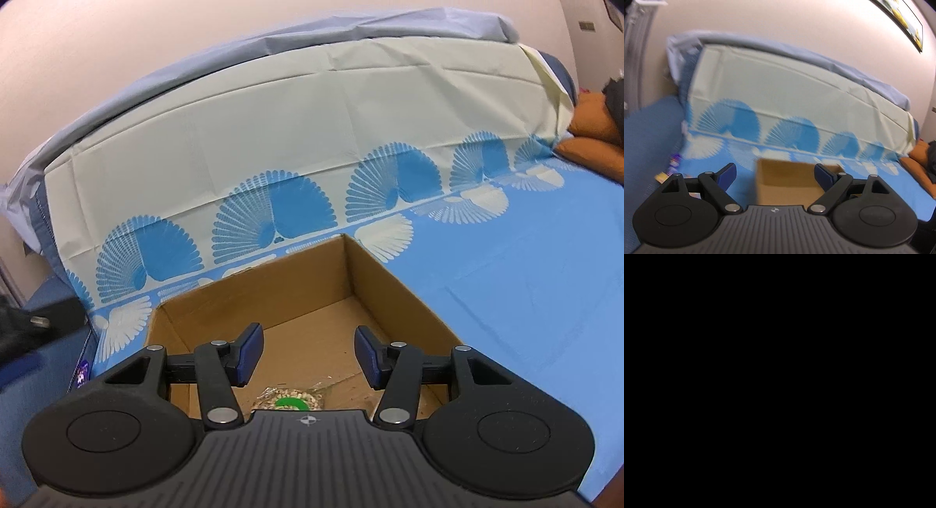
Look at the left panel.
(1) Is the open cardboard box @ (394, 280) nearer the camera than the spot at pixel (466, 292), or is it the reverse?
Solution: I'd say the open cardboard box @ (394, 280).
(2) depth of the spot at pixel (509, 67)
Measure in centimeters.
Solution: Approximately 62 centimeters.
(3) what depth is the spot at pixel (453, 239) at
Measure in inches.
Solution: Approximately 20 inches.
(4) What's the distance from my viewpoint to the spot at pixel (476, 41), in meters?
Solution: About 0.59 meters from the camera.
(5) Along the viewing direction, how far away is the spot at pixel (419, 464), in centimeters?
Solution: Roughly 4 centimeters from the viewpoint.
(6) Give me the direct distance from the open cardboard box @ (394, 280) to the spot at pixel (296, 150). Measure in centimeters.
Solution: About 41 centimeters, straight-line.
